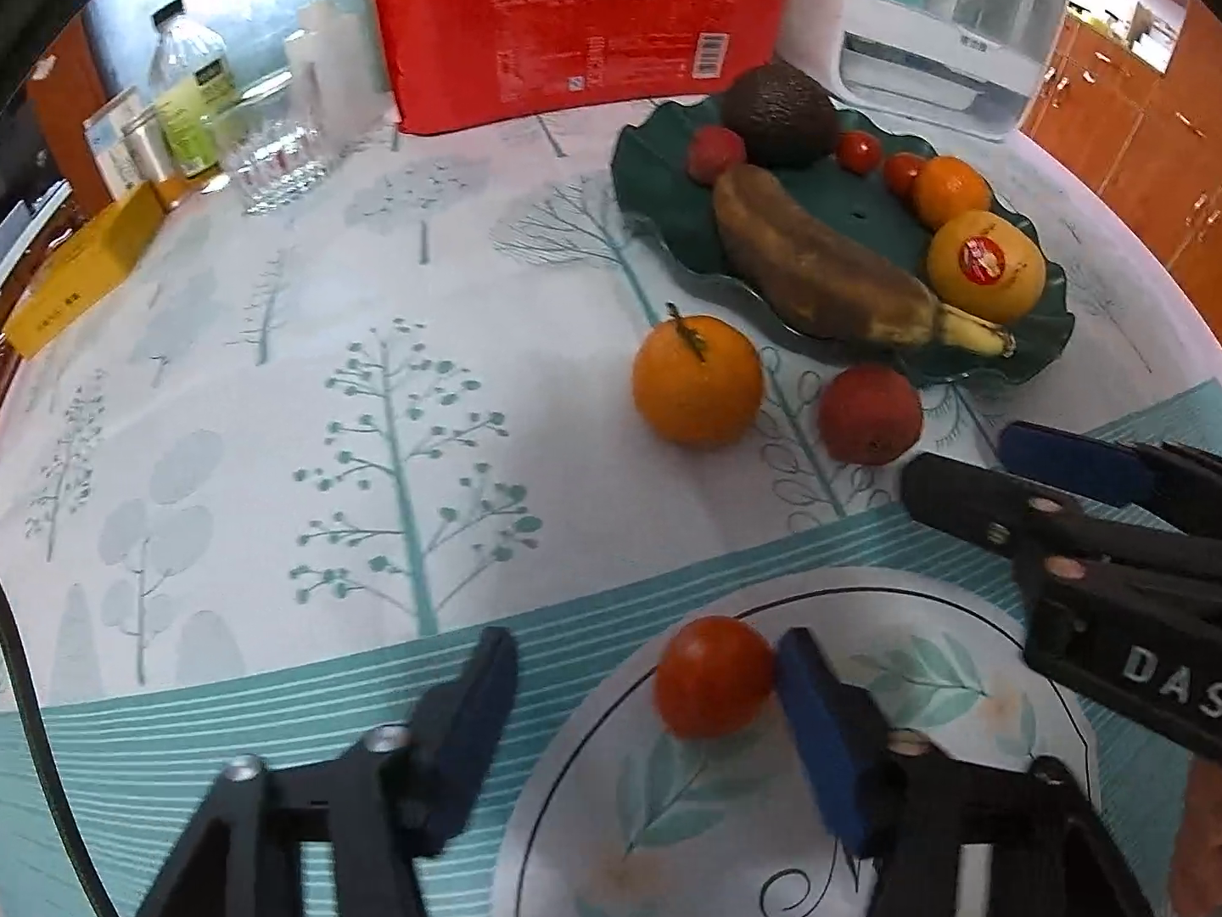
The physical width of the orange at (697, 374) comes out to 3.8 cm.
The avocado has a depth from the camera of 20.3 cm.
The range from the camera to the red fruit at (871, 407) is 14.2 cm.
